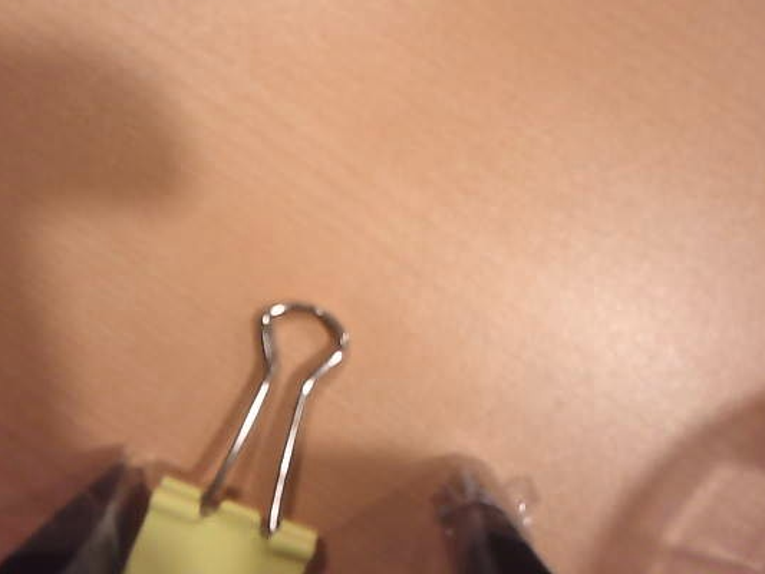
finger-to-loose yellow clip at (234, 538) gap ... 0.4 in.
